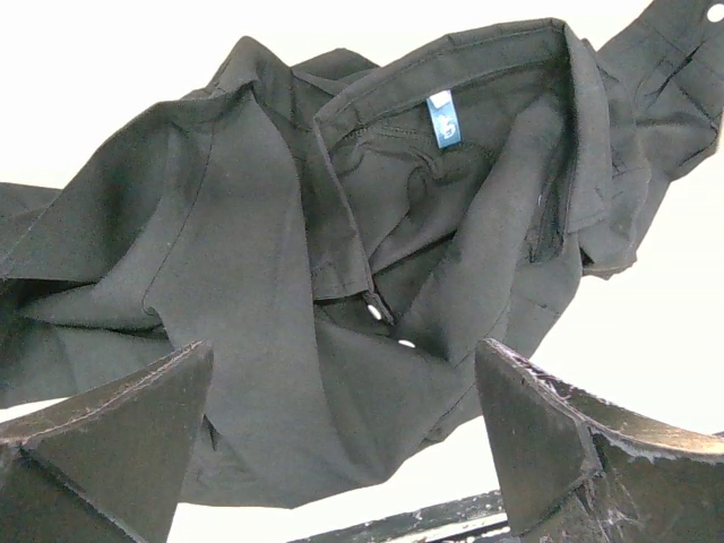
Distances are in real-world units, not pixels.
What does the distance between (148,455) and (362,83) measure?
0.777 feet

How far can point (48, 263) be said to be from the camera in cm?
20.1

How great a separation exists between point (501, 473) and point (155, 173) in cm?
20.5

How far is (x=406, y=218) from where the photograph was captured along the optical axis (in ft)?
0.995

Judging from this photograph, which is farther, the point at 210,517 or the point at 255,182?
the point at 210,517

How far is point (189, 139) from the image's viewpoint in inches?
8.99

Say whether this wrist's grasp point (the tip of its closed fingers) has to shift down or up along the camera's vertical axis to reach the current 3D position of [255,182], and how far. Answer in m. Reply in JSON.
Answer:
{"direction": "up", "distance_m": 0.075}

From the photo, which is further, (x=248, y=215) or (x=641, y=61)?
(x=641, y=61)

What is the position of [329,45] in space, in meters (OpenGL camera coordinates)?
(-0.027, 0.163, -0.310)

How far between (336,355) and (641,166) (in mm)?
238

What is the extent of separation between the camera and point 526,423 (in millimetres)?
102

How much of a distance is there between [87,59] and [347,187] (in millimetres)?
185

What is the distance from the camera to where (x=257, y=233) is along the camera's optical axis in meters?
0.229

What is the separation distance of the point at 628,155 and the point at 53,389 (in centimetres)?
41.1

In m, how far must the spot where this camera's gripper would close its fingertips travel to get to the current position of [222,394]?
0.097

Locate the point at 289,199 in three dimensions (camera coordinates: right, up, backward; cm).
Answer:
(-4.3, 4.1, -24.0)

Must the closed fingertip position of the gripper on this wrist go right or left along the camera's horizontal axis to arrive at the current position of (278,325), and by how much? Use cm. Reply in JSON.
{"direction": "left", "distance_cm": 3.7}

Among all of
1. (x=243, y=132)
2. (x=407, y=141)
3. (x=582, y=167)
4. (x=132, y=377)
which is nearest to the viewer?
(x=132, y=377)

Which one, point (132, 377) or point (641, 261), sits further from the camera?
point (641, 261)

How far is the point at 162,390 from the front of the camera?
0.359ft

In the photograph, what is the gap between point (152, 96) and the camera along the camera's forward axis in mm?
290

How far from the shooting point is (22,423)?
0.079 metres

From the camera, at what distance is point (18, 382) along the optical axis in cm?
28.1

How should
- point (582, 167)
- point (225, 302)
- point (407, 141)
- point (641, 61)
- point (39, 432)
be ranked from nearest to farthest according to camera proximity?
point (39, 432) < point (225, 302) < point (582, 167) < point (407, 141) < point (641, 61)

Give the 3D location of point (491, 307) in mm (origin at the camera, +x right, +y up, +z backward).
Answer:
(74, -19, -263)

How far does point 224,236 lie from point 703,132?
0.397 metres

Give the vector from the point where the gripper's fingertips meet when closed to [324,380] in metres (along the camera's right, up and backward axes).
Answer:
(-0.017, -0.035, -0.103)
